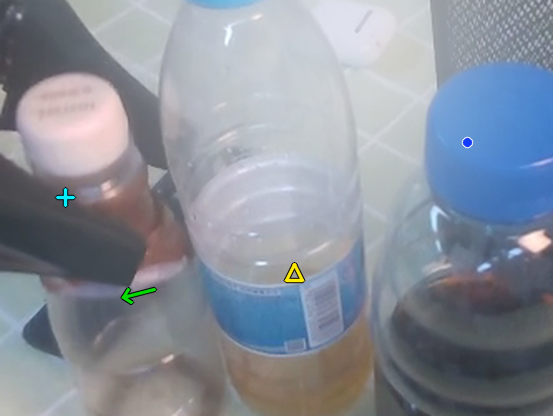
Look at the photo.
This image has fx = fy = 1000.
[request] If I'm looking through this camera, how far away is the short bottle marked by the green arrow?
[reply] It's about 14 inches away.
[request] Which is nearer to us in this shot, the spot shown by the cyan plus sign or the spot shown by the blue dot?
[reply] The spot shown by the blue dot is the nearer one.
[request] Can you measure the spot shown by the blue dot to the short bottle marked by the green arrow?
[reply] Just about 6 inches.
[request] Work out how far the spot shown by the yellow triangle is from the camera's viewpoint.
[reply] Maybe 14 inches.
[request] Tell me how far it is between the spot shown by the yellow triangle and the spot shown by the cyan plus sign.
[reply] About 3 inches.
